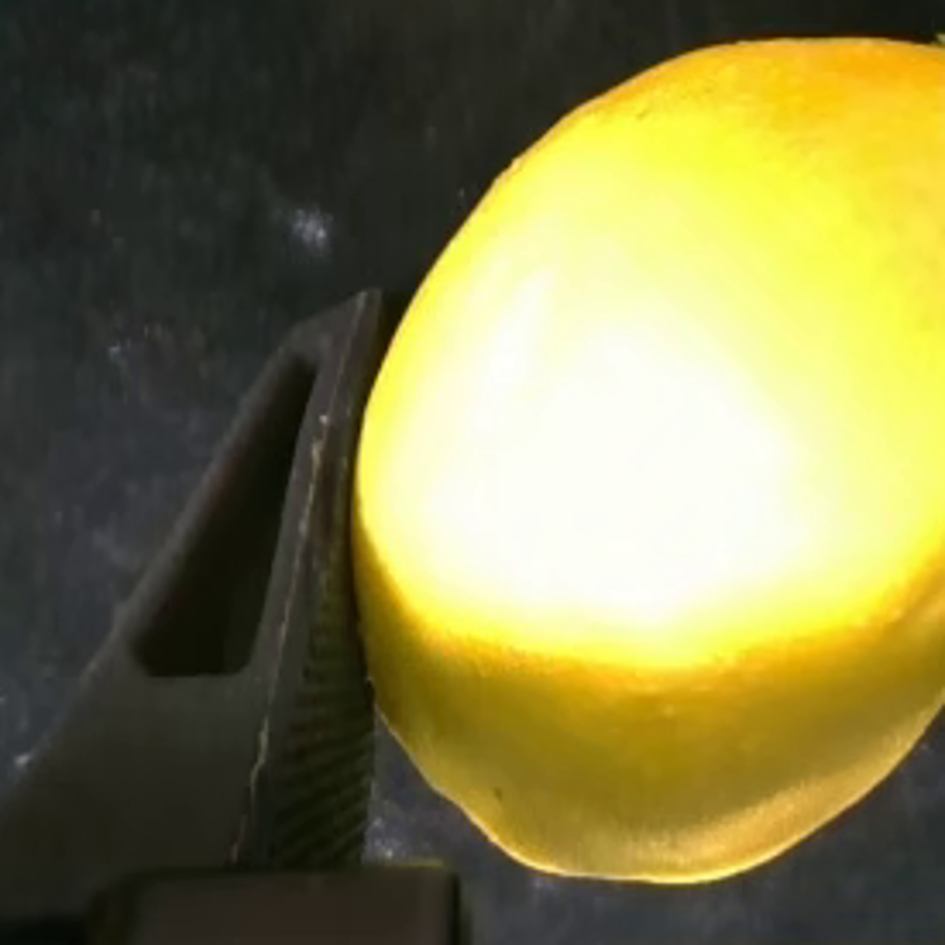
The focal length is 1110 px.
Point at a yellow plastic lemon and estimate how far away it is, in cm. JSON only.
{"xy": [726, 396], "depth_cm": 8.3}
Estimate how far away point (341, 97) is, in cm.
12.5
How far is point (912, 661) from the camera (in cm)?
8.7
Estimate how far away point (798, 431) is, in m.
0.082
